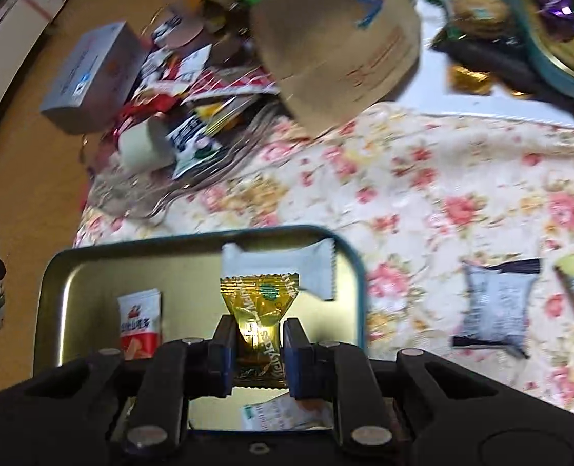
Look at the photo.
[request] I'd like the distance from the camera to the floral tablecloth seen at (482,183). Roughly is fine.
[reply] 24 cm
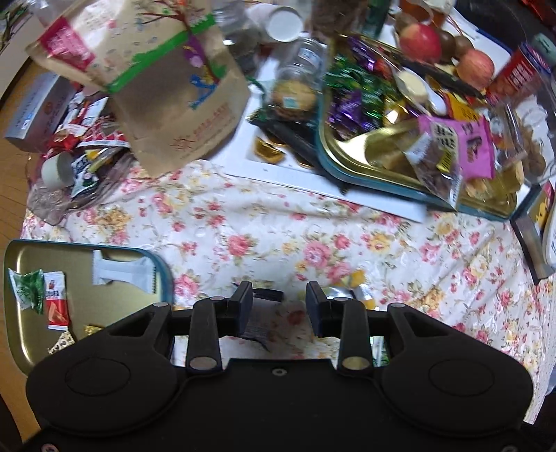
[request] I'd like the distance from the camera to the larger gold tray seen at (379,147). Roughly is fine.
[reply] 22 cm
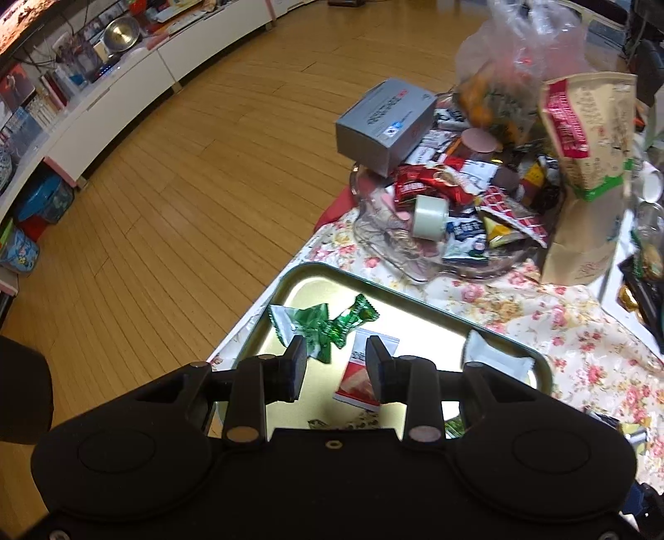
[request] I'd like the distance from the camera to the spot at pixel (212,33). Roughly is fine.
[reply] 115 cm
